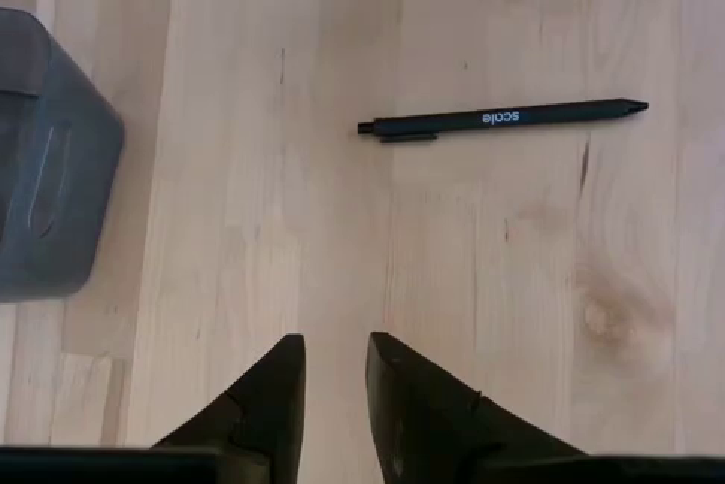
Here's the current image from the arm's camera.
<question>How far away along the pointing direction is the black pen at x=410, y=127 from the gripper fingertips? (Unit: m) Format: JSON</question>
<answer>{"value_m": 0.177}</answer>
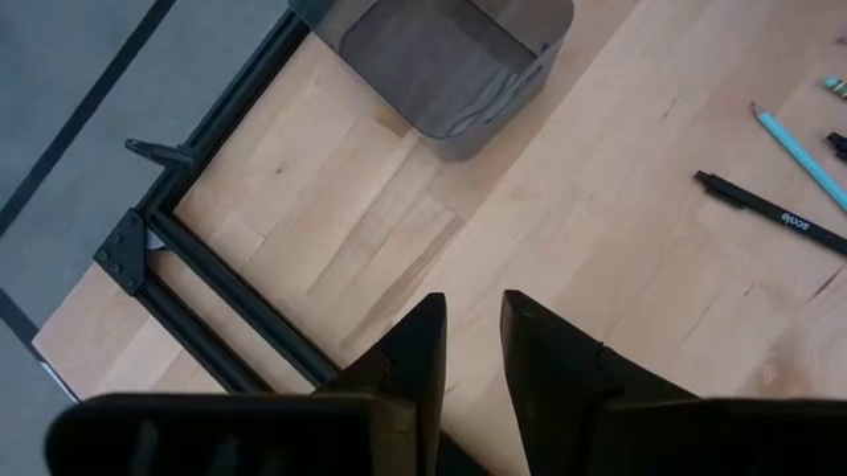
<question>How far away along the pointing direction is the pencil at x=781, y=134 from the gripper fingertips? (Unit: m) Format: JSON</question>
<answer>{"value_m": 0.235}</answer>
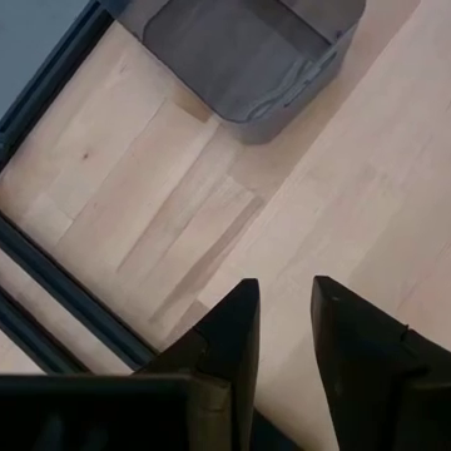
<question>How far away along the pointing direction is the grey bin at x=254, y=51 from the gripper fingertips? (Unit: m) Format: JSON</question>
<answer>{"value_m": 0.315}</answer>
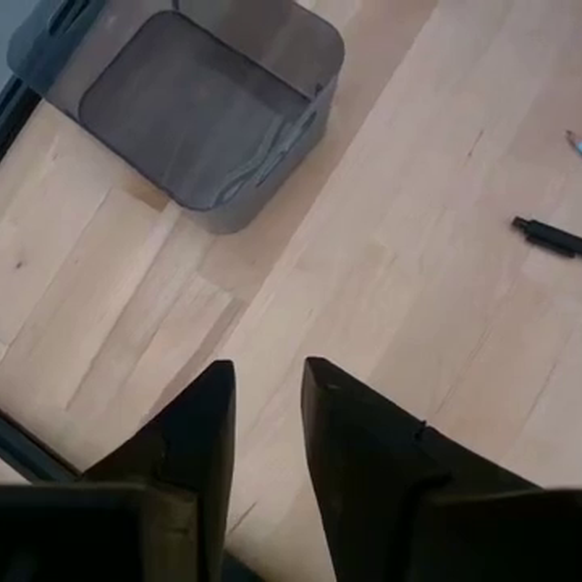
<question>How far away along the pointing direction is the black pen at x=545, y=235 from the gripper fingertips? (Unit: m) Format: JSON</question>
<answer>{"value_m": 0.227}</answer>
